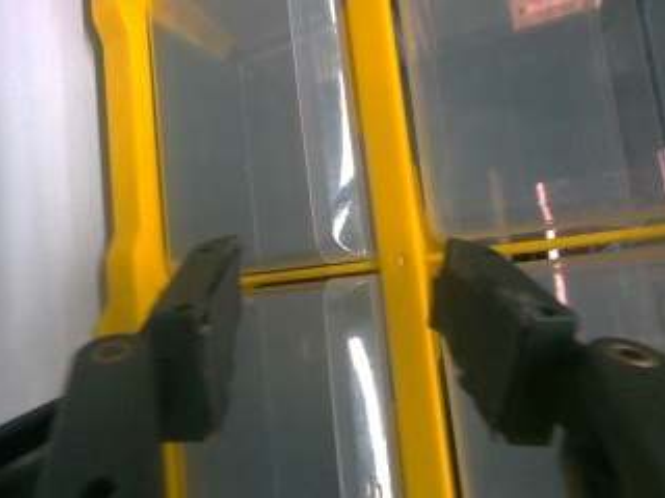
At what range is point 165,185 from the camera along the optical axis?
16.7cm

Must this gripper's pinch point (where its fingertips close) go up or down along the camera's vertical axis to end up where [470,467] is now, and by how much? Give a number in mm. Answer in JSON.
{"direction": "down", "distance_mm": 52}

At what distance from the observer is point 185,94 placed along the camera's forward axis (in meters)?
0.17

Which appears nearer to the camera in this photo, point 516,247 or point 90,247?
point 516,247

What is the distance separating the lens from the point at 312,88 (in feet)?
0.43

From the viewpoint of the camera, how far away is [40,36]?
154mm

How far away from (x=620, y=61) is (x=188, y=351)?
0.12 meters

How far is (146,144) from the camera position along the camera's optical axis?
0.17m

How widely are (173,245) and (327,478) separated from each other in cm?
9.5

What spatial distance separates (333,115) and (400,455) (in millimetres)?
98

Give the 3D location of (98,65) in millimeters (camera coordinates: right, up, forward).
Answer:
(-96, 76, 177)

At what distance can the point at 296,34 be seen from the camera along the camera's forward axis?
0.13 metres

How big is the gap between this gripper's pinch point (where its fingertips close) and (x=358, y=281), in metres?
0.02

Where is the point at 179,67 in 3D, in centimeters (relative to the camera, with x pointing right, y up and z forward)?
(-5.8, 6.9, 16.6)

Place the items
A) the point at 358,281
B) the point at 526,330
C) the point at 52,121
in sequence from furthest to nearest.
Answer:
1. the point at 52,121
2. the point at 358,281
3. the point at 526,330

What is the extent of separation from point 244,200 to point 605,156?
104 millimetres

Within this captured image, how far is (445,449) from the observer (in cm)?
12.2

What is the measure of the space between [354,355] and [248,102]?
9.1cm

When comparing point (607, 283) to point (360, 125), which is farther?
point (360, 125)

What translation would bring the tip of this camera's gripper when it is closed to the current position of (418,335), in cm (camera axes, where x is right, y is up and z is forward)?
(2.4, -1.7, 1.2)

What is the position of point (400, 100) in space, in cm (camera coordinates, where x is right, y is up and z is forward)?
(1.9, 4.3, 13.2)

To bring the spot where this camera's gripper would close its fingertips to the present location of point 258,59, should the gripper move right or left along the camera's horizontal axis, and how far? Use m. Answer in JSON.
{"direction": "left", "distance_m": 0.025}

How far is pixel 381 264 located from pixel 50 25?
0.15 m

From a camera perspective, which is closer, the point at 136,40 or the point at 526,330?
the point at 526,330

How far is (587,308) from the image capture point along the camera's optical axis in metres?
0.10

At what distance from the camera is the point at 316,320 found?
0.14 meters

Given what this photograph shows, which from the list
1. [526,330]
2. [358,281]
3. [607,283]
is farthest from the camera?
[358,281]
